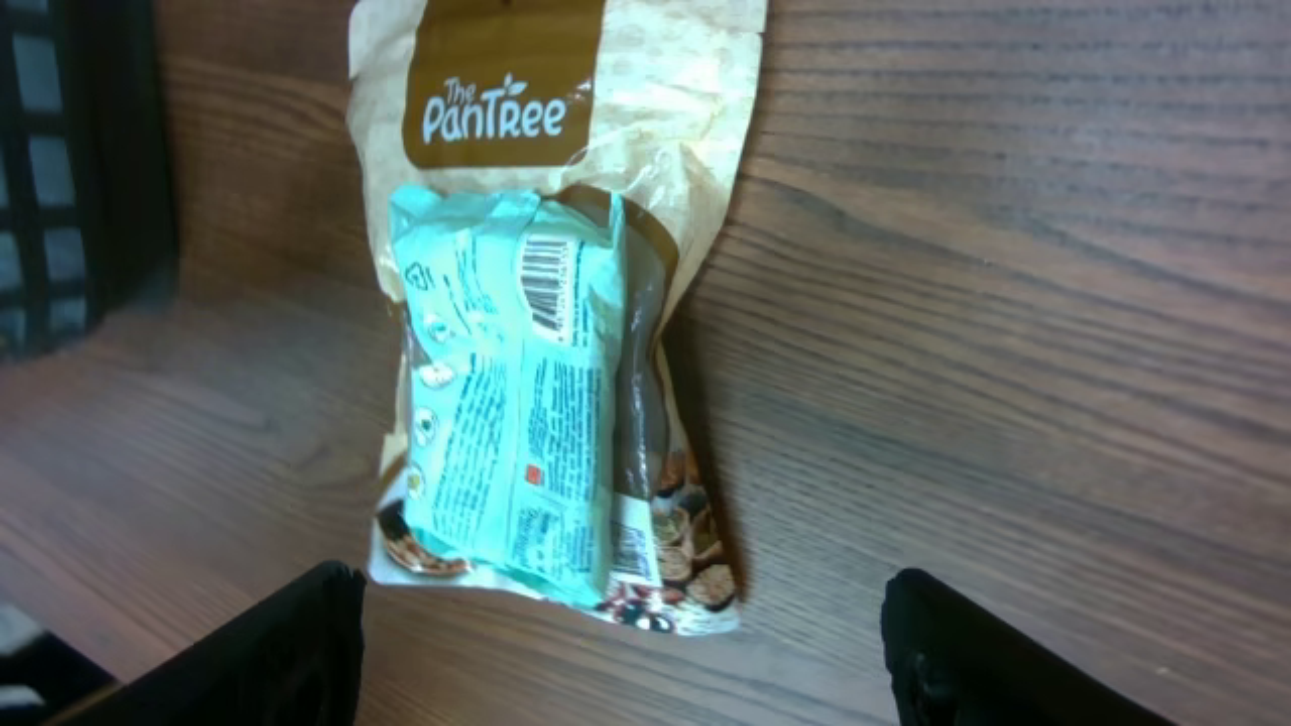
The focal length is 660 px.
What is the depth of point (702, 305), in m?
0.222
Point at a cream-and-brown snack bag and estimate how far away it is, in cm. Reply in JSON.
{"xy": [549, 111], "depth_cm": 18.6}
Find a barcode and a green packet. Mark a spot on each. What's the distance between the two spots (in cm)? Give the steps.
Barcode: at (549, 253), depth ≈ 17.4 cm
Green packet: at (509, 263), depth ≈ 17.9 cm
Gap across the image ≈ 1.2 cm
Depth gap = 17.9 − 17.4 = 0.5 cm
Straight-line distance = √(gap across the image² + depth gap²) = √(1.2² + 0.5²) = 1.3 cm
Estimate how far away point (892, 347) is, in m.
0.201
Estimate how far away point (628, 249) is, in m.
0.180
